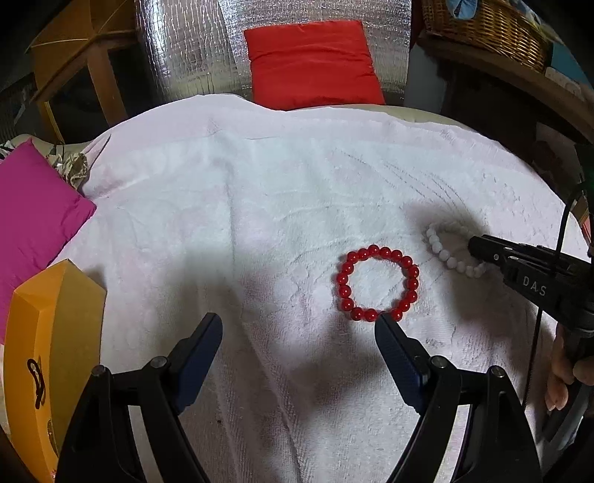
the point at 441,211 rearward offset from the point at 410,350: 123 mm.
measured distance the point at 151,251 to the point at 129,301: 60 mm.
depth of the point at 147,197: 285 mm.
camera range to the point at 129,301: 174 mm.
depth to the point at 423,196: 217 mm.
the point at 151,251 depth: 209 mm.
